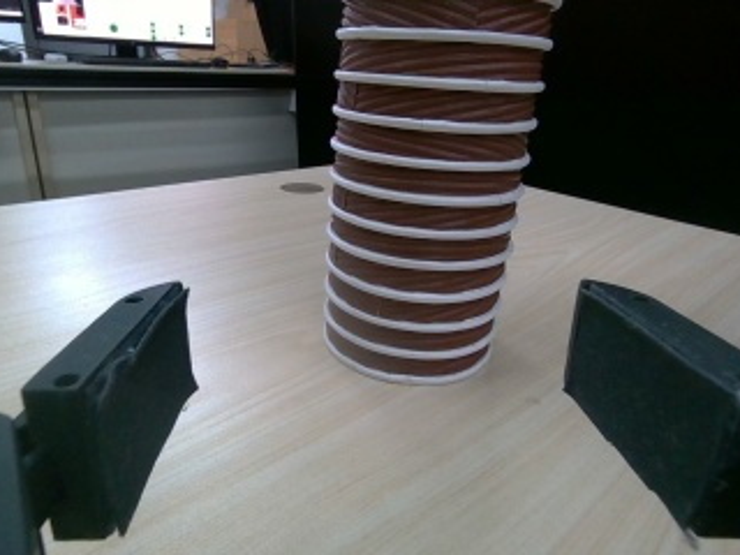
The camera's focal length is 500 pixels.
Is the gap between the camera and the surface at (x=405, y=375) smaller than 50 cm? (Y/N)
Y
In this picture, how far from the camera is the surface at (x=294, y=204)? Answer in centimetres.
About 49 cm.
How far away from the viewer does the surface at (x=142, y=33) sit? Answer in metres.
Its depth is about 1.64 m.
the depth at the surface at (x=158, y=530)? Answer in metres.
Estimated at 0.15 m.
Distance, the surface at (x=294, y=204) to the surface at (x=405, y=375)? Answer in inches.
12 in
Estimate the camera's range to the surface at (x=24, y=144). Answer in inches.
Maybe 51 in.
